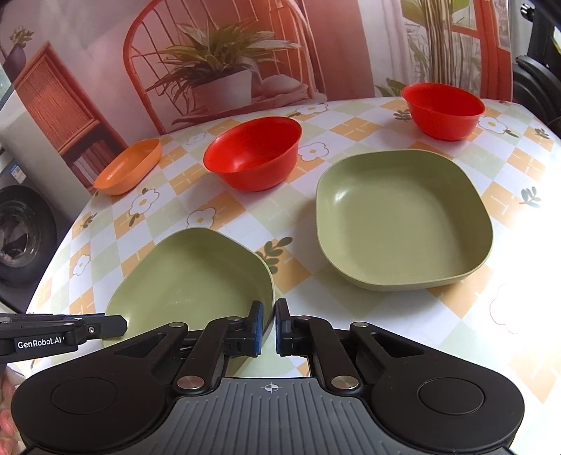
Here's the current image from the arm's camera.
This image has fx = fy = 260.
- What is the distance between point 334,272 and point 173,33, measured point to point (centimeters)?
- about 55.1 cm
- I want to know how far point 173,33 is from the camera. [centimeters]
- about 38.1 cm
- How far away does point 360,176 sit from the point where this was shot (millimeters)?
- about 242 mm
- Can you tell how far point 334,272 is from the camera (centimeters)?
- about 20.6 cm
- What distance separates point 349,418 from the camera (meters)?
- about 0.044 m
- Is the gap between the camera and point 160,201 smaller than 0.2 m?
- no
